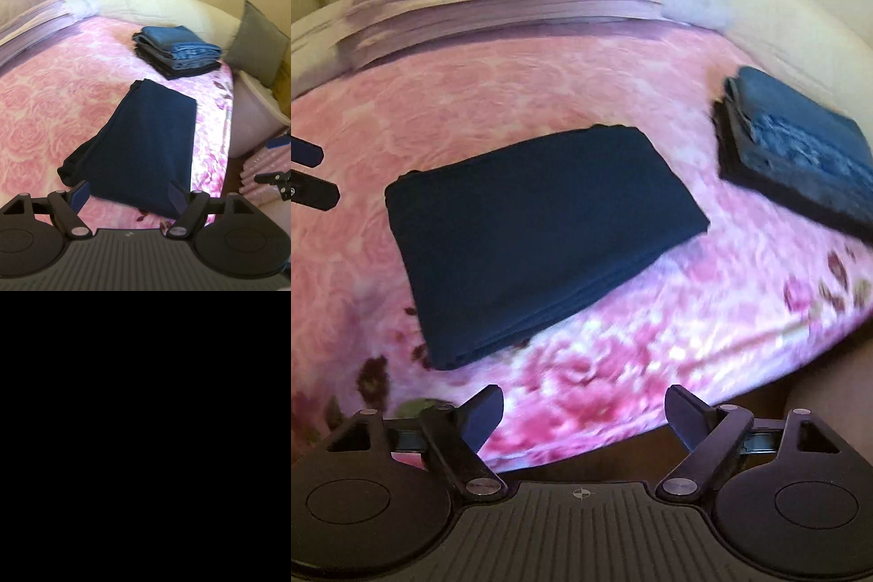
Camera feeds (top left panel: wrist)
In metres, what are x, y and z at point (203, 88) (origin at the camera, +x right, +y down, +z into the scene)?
(0.222, -0.214, 0.575)

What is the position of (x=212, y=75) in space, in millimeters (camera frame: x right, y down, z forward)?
(307, -311, 648)

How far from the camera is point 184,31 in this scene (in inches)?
25.58

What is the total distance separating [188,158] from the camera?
0.37 m

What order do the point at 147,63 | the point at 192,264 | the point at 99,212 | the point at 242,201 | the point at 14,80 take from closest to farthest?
the point at 192,264
the point at 242,201
the point at 99,212
the point at 14,80
the point at 147,63

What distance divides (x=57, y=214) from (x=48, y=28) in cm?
76.0

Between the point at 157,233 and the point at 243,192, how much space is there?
1187mm

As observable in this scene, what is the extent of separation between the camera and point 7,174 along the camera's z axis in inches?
10.96

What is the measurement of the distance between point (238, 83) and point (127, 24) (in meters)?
0.73

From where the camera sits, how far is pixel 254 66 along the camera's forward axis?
2.407ft

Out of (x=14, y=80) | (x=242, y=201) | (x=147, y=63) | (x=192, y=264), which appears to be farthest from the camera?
(x=147, y=63)

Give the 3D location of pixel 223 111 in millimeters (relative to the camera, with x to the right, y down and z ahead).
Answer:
(284, -122, 537)

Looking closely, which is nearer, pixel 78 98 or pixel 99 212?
pixel 99 212

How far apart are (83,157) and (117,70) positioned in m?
0.36

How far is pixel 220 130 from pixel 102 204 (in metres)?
0.40

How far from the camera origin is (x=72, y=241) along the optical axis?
0.05 metres

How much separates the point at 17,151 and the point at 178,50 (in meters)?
0.56

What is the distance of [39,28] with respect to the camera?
43.0cm

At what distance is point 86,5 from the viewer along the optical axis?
2.166 feet

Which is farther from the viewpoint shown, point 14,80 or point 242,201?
point 14,80

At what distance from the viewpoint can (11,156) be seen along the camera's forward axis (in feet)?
0.99

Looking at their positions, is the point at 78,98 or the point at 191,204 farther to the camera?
the point at 78,98

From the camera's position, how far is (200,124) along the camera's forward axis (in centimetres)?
47.2
